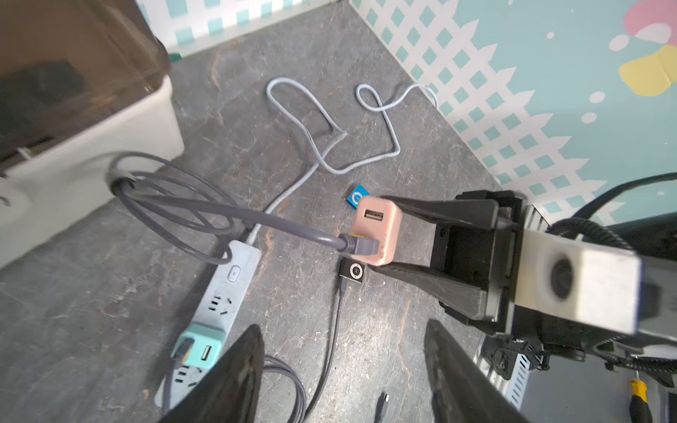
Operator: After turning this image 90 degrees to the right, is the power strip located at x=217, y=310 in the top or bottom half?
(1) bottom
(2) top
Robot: 2
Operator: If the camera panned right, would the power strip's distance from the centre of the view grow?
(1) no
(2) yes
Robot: 2
